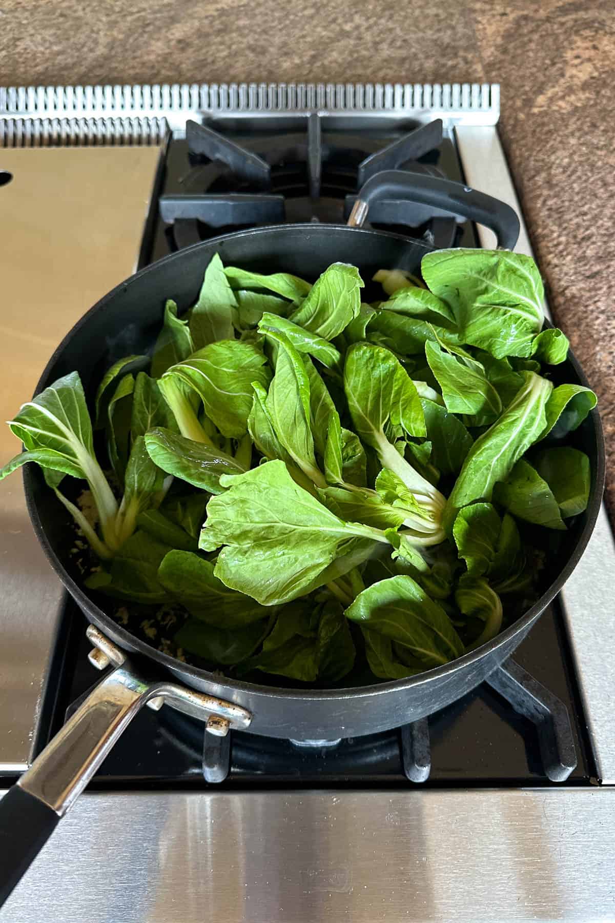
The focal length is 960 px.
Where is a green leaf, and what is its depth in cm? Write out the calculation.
Location: (390, 417)
Endpoints: (359, 343), (438, 539)
Size in the image = √((438 - 359)² + (539 - 343)²) = 211 px
Physical size ≈ 11.4 cm
Distance = focal length × physical size / size in the image = 960 × 11.4 / 211 = 51.9 cm
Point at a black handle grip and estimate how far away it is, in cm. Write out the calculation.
Location: (445, 199)
Endpoints: (370, 177), (517, 223)
Size in the image = √((517 - 370)² + (223 - 177)²) = 154 px
Physical size ≈ 9.6 cm
Distance = focal length × physical size / size in the image = 960 × 9.6 / 154 = 59.8 cm
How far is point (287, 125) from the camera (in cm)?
80.1
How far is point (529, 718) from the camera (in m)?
0.530
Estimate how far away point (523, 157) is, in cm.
78.2
